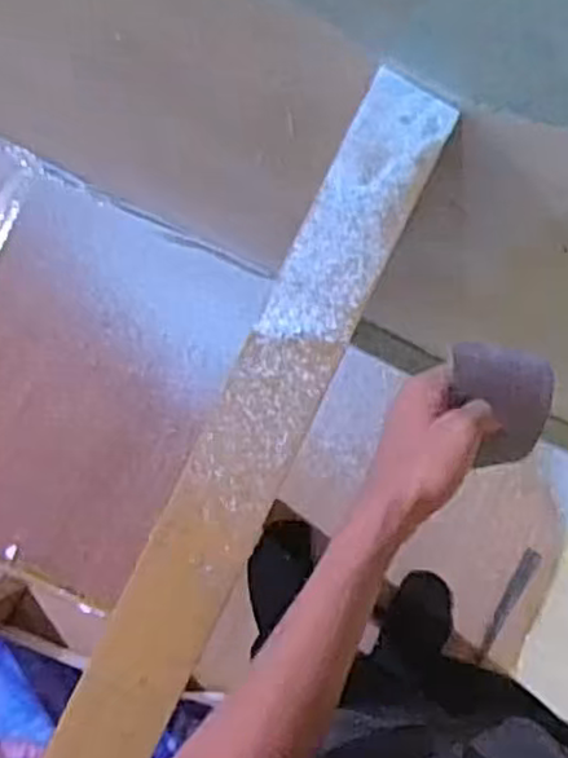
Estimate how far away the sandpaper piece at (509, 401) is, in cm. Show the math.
Opposite edges: (482, 343), (482, 468)
True size ~ 8.8 cm
Apparent size = 468 - 343 = 125 px
Focal length ~ 850 px
Depth = focal length * true size / apparent size = 850 * 8.8 / 125 = 59.8 cm
